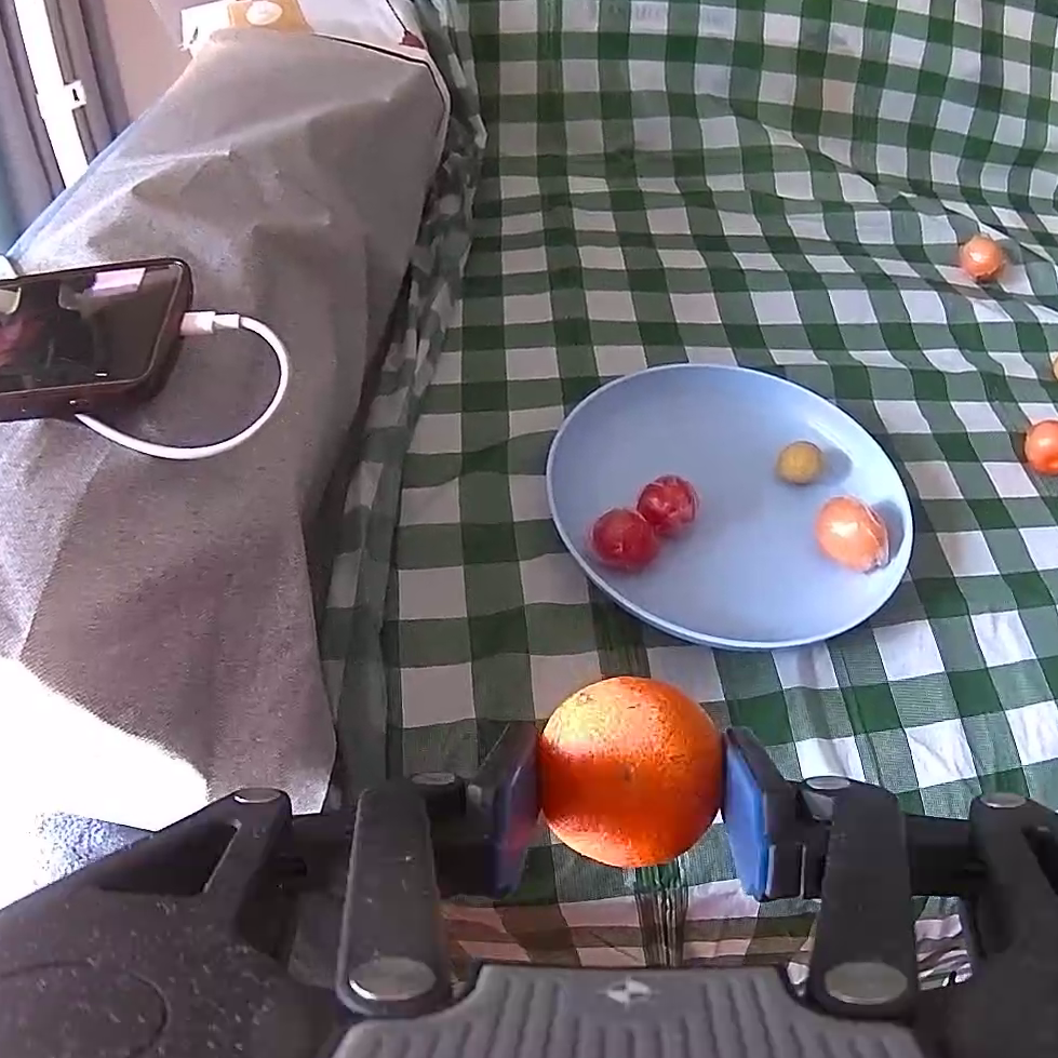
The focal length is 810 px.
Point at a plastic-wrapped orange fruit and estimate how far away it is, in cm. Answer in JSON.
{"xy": [852, 534], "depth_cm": 40.0}
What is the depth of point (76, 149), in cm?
58.5
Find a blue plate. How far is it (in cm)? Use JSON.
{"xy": [750, 577], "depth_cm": 40.4}
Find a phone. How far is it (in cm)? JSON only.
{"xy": [83, 338], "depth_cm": 23.7}
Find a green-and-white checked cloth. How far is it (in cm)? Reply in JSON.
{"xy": [750, 70], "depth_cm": 62.3}
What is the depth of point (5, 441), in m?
0.215
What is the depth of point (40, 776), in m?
0.207
